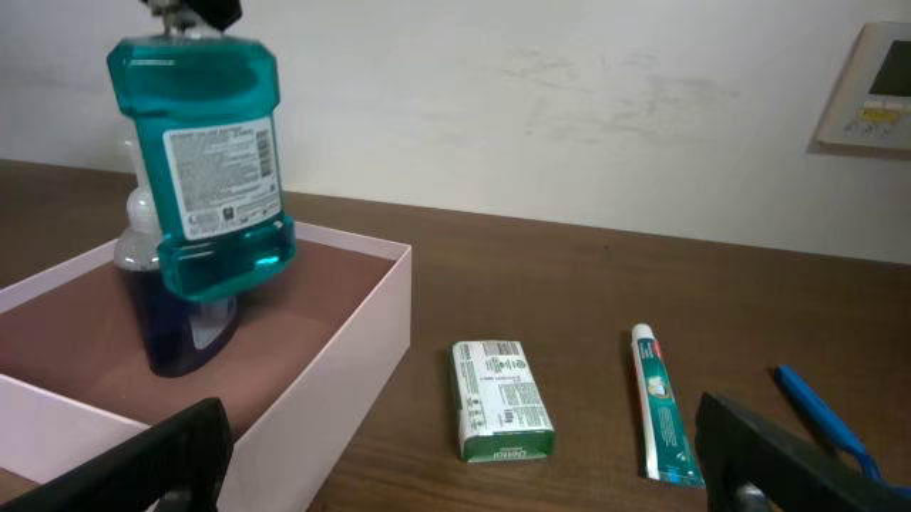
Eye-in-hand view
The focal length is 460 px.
Q: What's the distance between the gripper's fingertips and the green-and-white carton seen at (504, 421)? Use millimeters.
A: roughly 200 mm
Q: From the wrist camera view, is the bottle seen at (194, 77) on the gripper's left side? Yes or no?
A: yes
Q: Up or down in my own frame, to aim at the bottle seen at (194, 77)?
A: up
Q: How much farther forward along the approach axis is the bottle seen at (194, 77) than the fingertips? Use millimeters.
A: roughly 146 mm
